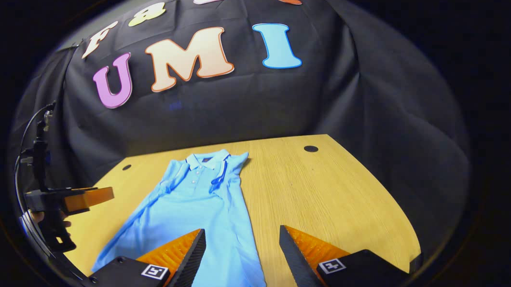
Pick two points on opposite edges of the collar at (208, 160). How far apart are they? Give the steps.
True size ≈ 14.0 cm
Edges: (188, 163), (225, 158)
Apparent size = √((225 − 188)² + (163 − 158)²) = 37 px
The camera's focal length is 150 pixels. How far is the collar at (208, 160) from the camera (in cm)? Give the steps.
Depth = focal length × true size / apparent size = 150 × 14.0 / 37 = 56.8 cm
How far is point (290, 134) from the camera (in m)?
0.661
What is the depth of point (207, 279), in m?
0.197
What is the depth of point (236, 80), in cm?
52.2
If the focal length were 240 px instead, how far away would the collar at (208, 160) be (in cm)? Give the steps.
Depth = focal length × true size / apparent size = 240 × 14.0 / 37 = 90.8 cm
